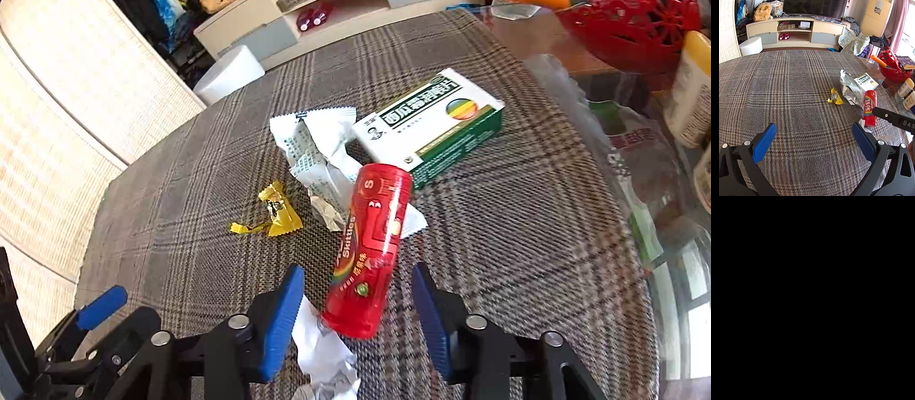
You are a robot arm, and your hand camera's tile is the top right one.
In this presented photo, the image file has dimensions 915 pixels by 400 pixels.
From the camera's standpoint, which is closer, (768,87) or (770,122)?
(770,122)

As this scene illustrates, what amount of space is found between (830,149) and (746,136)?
17.2cm

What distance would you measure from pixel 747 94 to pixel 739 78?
0.094 m

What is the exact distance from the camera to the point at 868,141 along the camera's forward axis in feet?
0.227

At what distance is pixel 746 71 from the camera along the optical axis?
0.246 meters

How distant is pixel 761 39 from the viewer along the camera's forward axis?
3.227 feet

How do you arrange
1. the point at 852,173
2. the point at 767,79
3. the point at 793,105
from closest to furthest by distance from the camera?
the point at 852,173, the point at 793,105, the point at 767,79

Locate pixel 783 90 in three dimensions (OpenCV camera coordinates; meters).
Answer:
(-0.085, -0.019, 0.224)

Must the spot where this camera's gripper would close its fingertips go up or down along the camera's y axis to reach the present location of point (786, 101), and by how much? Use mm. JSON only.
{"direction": "up", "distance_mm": 26}

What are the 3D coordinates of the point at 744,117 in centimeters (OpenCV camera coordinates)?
(-16.5, 4.5, 16.0)

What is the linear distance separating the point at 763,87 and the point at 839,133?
8.71 inches

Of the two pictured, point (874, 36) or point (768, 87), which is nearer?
point (768, 87)

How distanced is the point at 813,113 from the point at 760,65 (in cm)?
25.3

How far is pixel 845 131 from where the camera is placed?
185 millimetres

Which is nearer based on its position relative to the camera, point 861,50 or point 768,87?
point 768,87

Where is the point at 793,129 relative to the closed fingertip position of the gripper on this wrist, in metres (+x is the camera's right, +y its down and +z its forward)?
(-0.042, 0.029, 0.040)

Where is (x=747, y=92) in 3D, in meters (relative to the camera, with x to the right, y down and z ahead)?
(-0.188, -0.015, 0.200)

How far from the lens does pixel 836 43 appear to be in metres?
1.298

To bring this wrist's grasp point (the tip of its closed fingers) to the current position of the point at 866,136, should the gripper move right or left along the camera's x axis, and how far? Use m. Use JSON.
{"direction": "right", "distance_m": 0.051}

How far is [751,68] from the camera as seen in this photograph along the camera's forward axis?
0.847ft

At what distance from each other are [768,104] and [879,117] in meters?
0.243

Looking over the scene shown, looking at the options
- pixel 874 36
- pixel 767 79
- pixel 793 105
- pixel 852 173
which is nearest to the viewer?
pixel 852 173

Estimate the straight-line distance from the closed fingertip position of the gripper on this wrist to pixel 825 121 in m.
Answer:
0.068

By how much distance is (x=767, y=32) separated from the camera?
0.927m

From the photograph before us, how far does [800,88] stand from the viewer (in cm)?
23.8

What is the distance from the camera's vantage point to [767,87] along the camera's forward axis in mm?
222

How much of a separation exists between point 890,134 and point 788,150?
0.891ft
